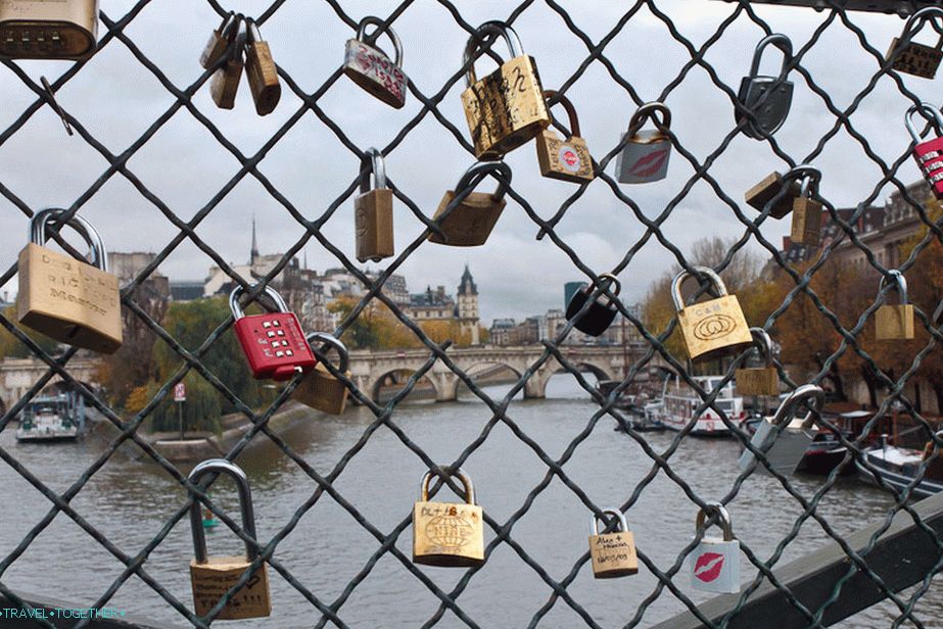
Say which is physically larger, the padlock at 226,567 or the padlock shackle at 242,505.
the padlock

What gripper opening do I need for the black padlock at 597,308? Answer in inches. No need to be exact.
1 in

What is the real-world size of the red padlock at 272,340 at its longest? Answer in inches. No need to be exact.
2 in

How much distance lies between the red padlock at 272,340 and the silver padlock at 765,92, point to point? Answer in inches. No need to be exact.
15 in

